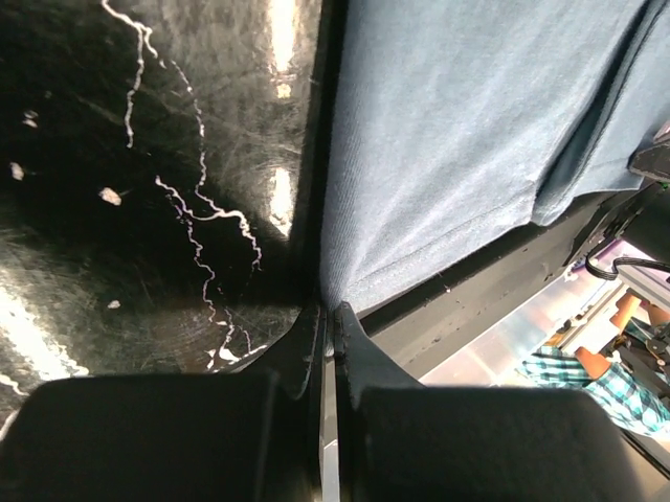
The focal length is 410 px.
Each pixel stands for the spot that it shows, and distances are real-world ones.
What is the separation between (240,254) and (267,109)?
0.041 m

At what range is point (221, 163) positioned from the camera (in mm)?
89

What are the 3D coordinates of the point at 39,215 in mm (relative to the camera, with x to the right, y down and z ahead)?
(-53, -7, 72)

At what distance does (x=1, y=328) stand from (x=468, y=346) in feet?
1.128

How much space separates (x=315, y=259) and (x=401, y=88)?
61 mm

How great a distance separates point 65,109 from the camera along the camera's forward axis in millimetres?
64

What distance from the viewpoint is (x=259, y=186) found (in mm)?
100

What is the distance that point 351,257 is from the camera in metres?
0.131

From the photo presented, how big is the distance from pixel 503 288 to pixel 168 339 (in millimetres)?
265

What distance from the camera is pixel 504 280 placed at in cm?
30.3

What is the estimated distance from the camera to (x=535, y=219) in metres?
0.217

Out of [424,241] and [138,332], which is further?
[424,241]

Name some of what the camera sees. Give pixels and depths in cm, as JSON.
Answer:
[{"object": "cloth", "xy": [460, 126], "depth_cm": 12.9}]

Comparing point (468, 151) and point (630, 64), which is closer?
point (468, 151)

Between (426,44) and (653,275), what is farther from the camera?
(653,275)

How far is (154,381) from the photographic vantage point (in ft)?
0.115

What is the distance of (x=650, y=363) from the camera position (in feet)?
3.901

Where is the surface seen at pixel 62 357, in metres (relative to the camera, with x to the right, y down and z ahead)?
(-0.065, 0.024, 0.096)
